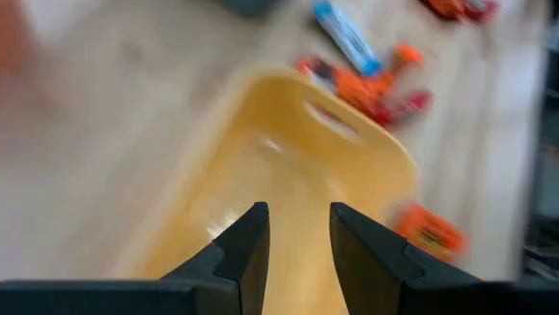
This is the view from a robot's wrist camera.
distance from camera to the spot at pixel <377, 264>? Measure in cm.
6.9
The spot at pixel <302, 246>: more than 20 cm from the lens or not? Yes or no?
yes
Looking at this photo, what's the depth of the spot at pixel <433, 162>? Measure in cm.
34.1
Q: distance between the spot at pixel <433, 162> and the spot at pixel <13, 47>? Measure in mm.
378
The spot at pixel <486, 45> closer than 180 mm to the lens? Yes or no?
no
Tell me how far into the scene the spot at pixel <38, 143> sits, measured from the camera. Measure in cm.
21.4
